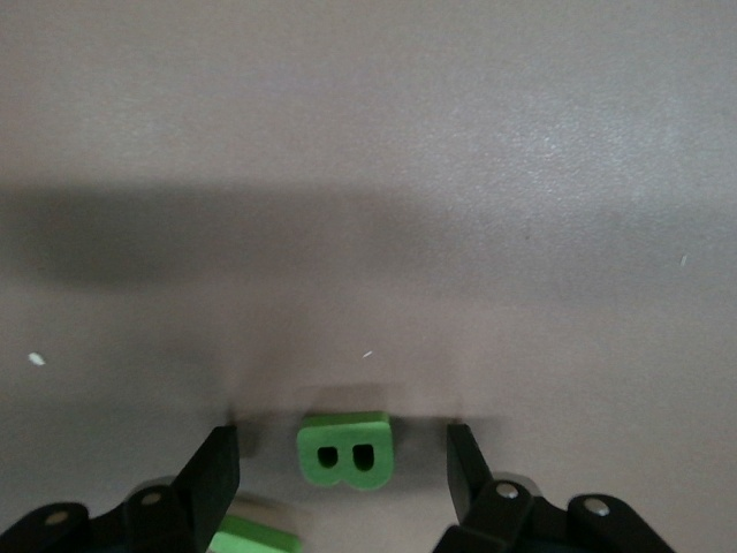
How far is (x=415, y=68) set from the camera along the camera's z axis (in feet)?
0.429

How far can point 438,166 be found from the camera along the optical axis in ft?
0.446

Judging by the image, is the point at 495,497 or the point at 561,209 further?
the point at 561,209

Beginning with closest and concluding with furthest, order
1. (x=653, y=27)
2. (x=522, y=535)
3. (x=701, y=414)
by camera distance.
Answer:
1. (x=522, y=535)
2. (x=653, y=27)
3. (x=701, y=414)

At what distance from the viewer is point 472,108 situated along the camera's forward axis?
133 mm

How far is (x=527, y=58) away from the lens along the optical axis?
13.0 cm

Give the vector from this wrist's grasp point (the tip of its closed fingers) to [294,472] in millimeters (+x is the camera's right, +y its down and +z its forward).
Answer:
(-16, 9, -8)

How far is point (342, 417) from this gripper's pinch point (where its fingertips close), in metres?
0.020

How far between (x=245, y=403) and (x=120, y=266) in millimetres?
60

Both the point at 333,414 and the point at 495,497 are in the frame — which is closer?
the point at 495,497

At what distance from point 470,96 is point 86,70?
114 mm

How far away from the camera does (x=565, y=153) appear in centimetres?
13.6

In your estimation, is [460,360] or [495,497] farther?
[460,360]

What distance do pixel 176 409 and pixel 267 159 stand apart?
8.9cm

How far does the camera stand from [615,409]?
0.496 feet

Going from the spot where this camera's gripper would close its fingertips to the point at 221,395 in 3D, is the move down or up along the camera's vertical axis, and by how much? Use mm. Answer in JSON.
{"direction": "up", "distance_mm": 20}

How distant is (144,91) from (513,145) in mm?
112

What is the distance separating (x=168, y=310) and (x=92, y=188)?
0.144 ft

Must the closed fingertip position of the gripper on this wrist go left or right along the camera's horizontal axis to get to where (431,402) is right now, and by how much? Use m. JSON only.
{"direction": "right", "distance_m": 0.031}

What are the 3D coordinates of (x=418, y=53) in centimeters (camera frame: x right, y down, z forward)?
(1.4, -6.6, 13.0)

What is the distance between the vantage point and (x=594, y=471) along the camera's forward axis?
0.156 meters

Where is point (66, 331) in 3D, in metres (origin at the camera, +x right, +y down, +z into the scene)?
(-0.100, 0.017, 0.145)

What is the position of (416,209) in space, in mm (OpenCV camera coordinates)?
(14, -21, 138)

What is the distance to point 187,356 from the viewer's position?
0.147m

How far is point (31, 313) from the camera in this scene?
0.144 m

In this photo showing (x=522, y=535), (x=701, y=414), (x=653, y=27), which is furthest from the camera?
(x=701, y=414)

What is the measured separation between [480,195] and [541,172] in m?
0.020
